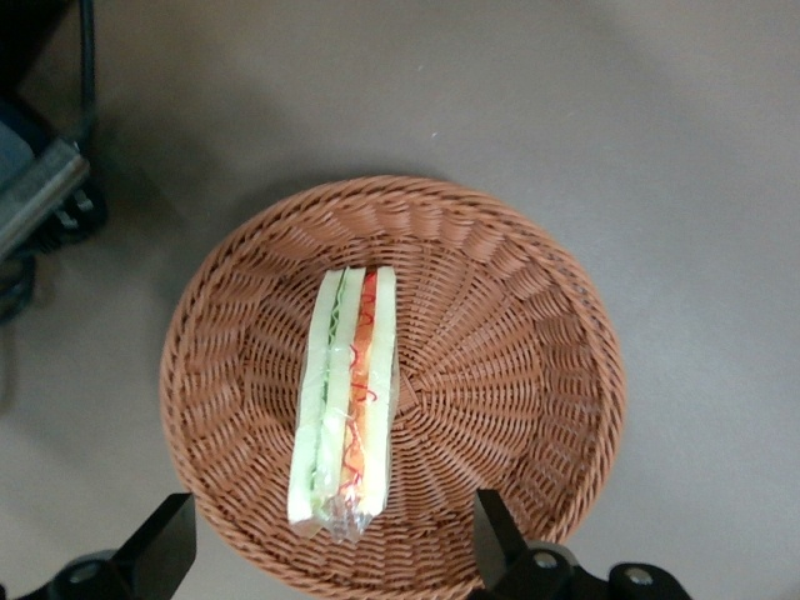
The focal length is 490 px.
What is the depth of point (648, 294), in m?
0.340
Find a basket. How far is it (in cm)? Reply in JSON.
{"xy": [525, 363], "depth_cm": 33.7}
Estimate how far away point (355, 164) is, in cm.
32.6
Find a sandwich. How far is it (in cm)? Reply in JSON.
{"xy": [346, 398], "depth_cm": 26.1}
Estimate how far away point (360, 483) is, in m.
0.242
